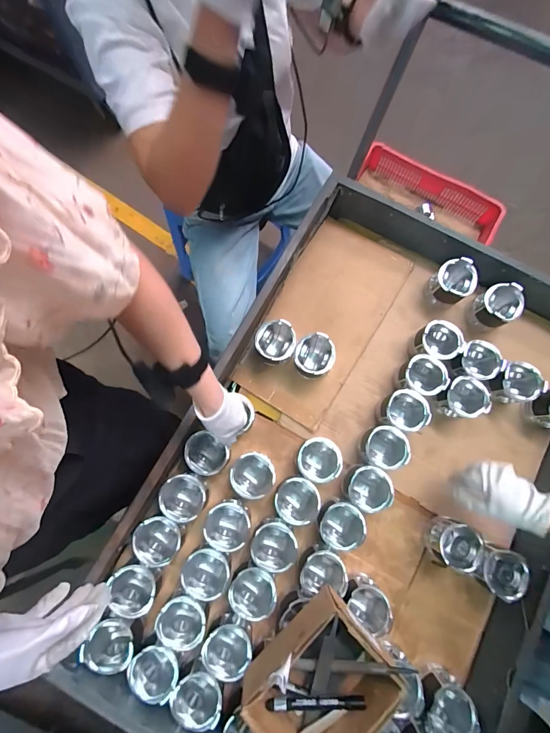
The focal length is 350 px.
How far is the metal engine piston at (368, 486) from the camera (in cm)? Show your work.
Opposite edges: (342, 489), (394, 489)
Physical span ≈ 10.1 cm
Apparent span = 394 − 342 = 52 px
Depth = focal length × physical span / apparent span = 350 × 10.1 / 52 = 68.0 cm
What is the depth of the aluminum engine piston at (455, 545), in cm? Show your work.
Opposite edges: (426, 534), (483, 557)
Physical span ≈ 11.8 cm
Apparent span = √((483 − 426)² + (557 − 534)²) = 61 px
Depth = focal length × physical span / apparent span = 350 × 11.8 / 61 = 67.7 cm
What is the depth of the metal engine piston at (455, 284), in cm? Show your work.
Opposite edges: (428, 281), (478, 281)
Physical span ≈ 11.0 cm
Apparent span = 478 − 428 = 50 px
Depth = focal length × physical span / apparent span = 350 × 11.0 / 50 = 77.0 cm
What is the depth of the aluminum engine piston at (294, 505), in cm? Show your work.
Opposite edges: (297, 477), (297, 527)
Physical span ≈ 9.8 cm
Apparent span = 527 − 477 = 50 px
Depth = focal length × physical span / apparent span = 350 × 9.8 / 50 = 68.6 cm
